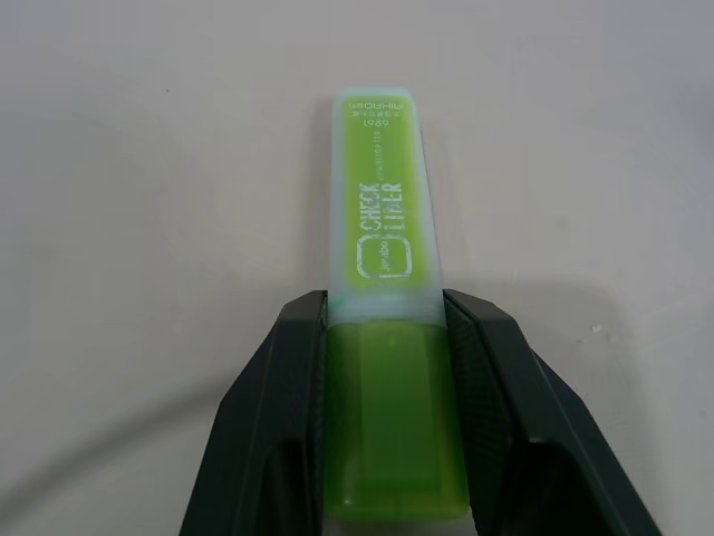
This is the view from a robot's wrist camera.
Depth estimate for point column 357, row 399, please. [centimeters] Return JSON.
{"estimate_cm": 8.0}

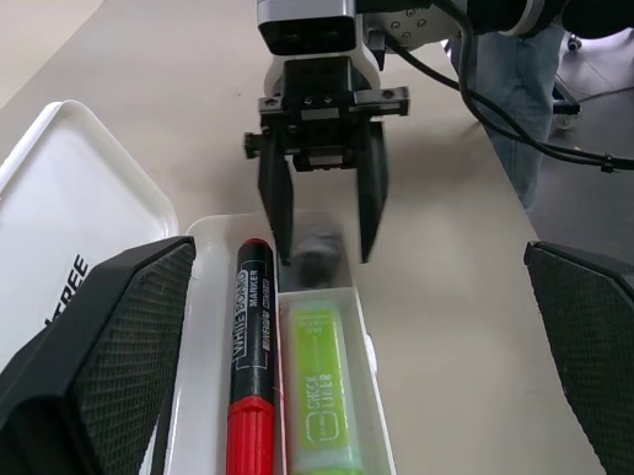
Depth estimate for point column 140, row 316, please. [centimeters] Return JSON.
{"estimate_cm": 7.4}

